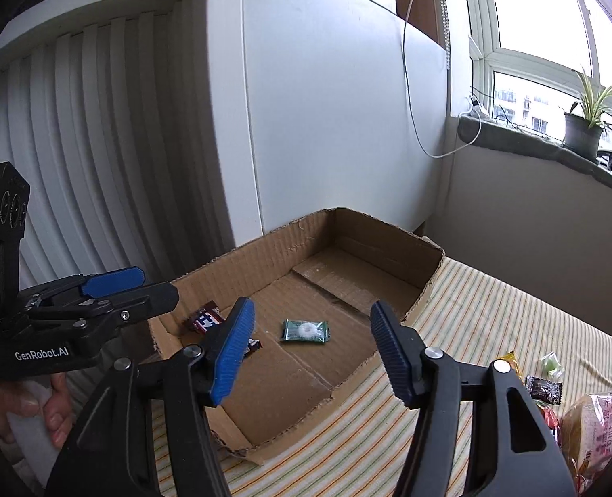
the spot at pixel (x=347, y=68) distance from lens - 26 centimetres
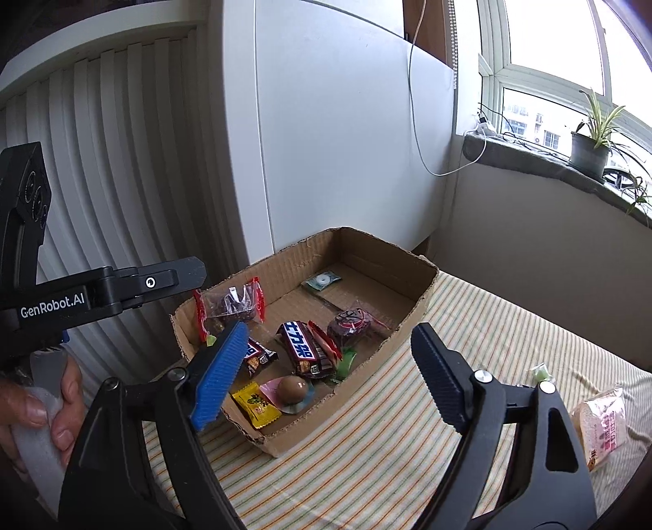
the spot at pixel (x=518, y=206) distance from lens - 54 centimetres
